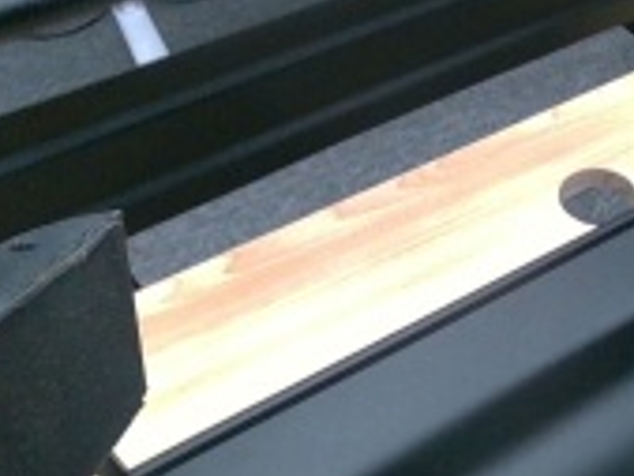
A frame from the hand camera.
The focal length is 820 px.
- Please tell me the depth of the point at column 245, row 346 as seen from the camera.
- About 15.7 inches.
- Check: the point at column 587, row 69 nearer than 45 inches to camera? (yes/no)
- no
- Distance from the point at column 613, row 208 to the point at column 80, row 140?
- Estimated: 11.5 inches.
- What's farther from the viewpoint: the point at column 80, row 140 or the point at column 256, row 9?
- That would be the point at column 256, row 9.
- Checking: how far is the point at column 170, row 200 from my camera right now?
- 9.9 inches from the camera.
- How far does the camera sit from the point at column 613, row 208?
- The camera is 16.4 inches from the point at column 613, row 208.
